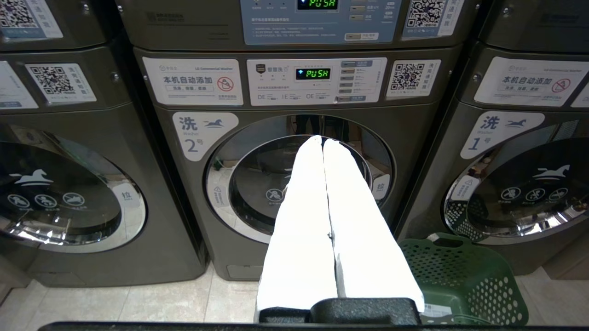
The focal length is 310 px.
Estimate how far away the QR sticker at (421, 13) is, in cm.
58.5
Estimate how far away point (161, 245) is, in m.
1.060
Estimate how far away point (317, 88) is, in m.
0.639
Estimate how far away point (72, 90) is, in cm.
62.4
